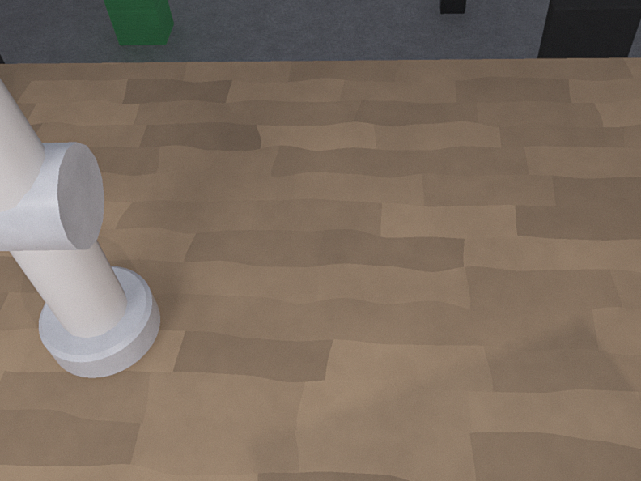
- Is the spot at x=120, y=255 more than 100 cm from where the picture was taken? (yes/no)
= no
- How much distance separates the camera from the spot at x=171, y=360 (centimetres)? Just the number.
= 56.2
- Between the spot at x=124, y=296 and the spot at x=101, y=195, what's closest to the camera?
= spot at x=101, y=195
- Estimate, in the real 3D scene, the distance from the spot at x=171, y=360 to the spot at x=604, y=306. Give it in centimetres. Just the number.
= 37.3
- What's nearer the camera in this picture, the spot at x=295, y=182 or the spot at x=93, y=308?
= spot at x=93, y=308
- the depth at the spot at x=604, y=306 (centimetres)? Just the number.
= 56.6
